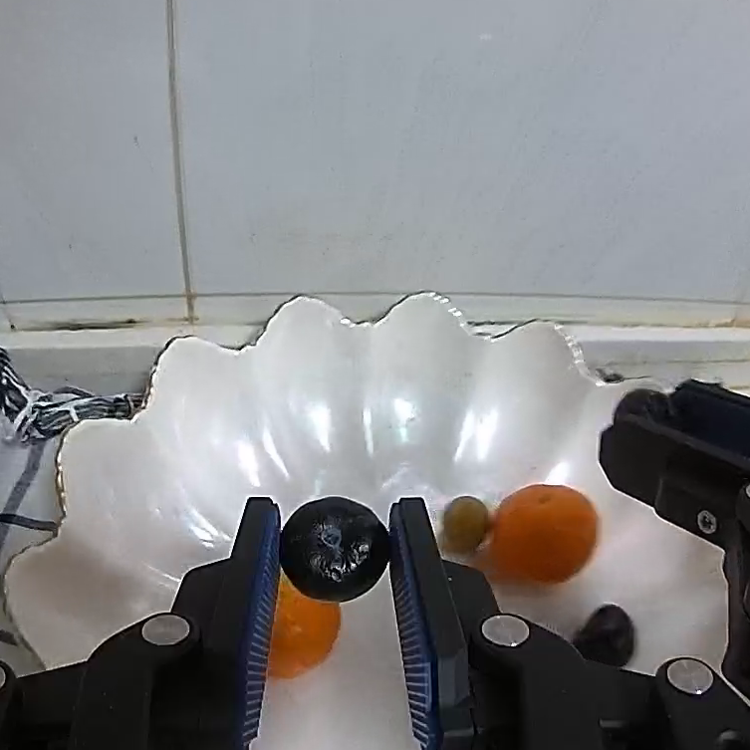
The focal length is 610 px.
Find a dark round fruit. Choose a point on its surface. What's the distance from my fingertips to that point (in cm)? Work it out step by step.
Where the fingertips would meet: at (331, 517), depth ≈ 13.1 cm
Dark round fruit: at (332, 543), depth ≈ 11.4 cm
Ahead = object depth - fingertip depth = 11.4 - 13.1 = -1.7 cm
Right of the fingertips ≈ 0.0 cm
Down from the fingertips ≈ 0.1 cm
Total distance = sqrt(ahead^2 + right^2 + down^2) = sqrt((-1.7)^2 + 0.0^2 + 0.1^2) = 1.7 cm
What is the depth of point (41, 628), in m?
0.163
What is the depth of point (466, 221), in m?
0.291
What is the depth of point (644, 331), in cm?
33.7
